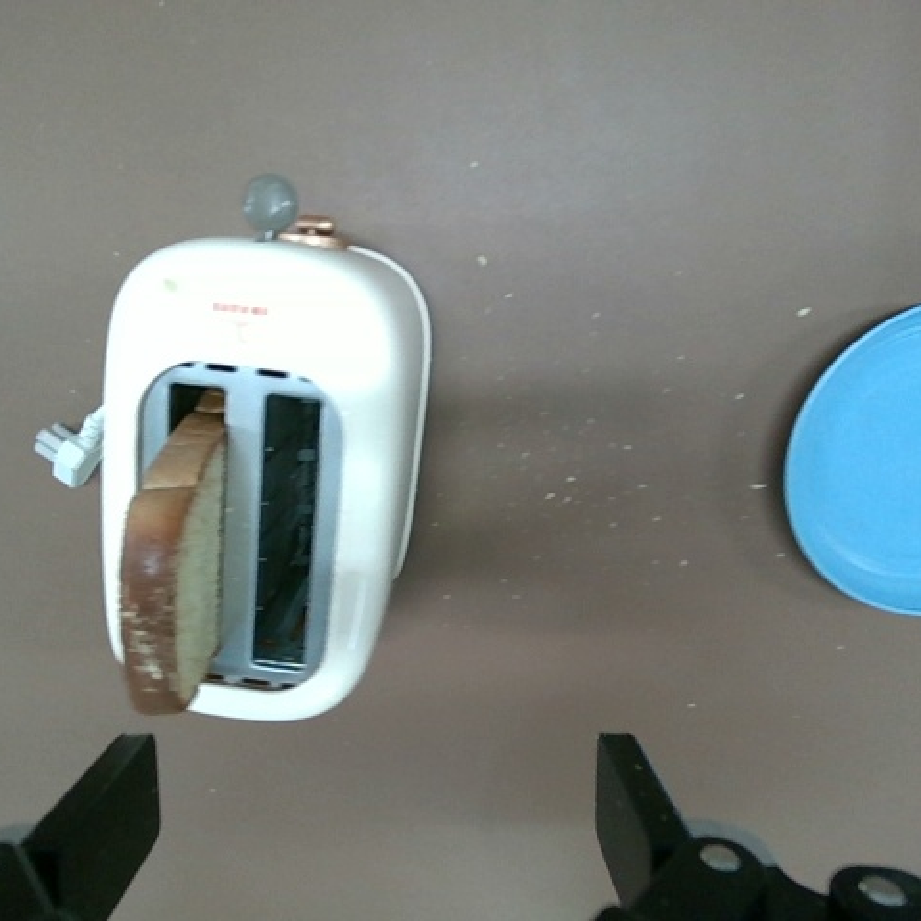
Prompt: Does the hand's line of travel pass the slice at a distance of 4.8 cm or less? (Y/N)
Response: N

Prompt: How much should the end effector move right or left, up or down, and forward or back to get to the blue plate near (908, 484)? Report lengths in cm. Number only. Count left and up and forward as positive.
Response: -31.3, 2.6, 30.3

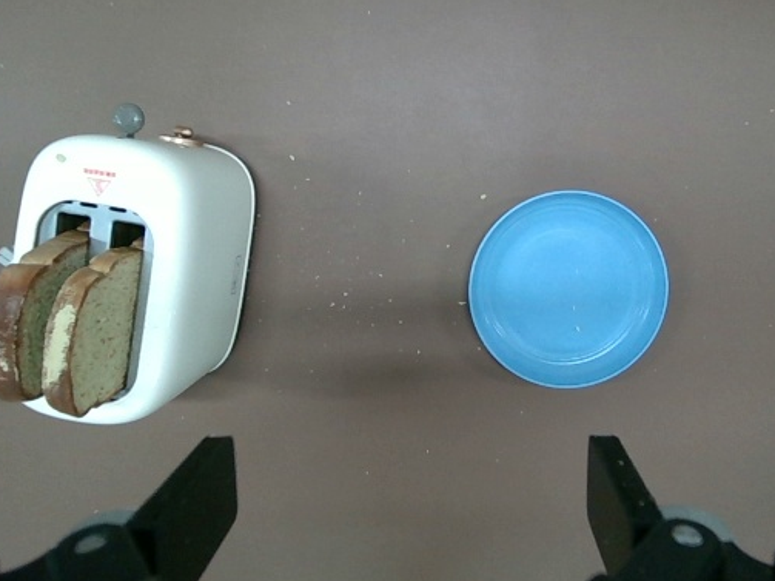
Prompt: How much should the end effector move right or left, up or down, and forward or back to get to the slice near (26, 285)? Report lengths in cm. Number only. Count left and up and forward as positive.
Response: 26.3, 0.2, 21.7

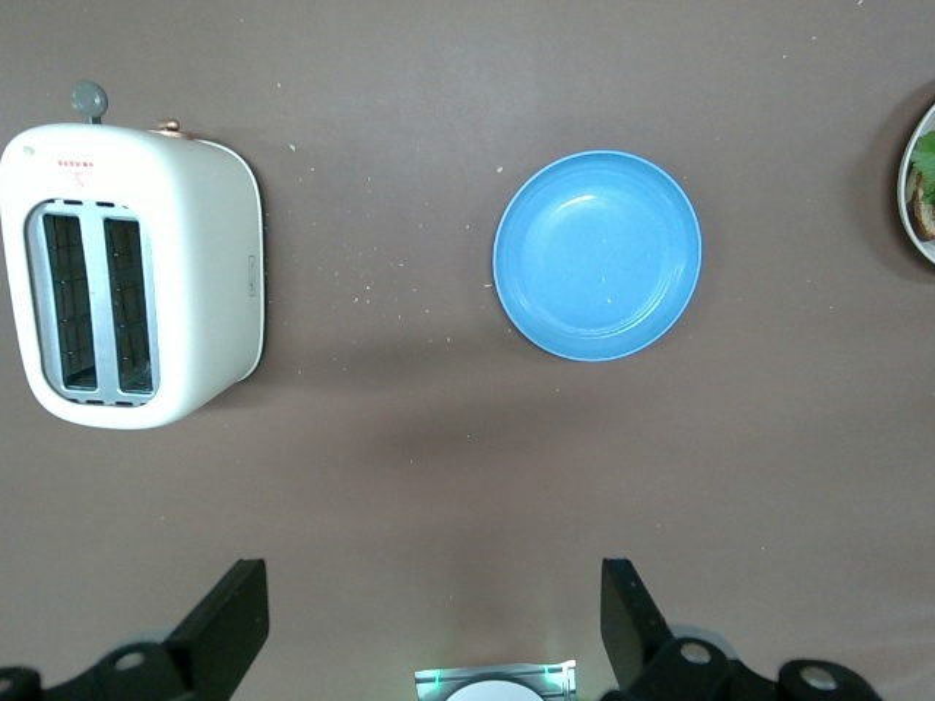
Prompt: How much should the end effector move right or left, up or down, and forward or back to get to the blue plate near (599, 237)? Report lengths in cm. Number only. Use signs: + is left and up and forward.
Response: -13.3, 14.4, 39.9

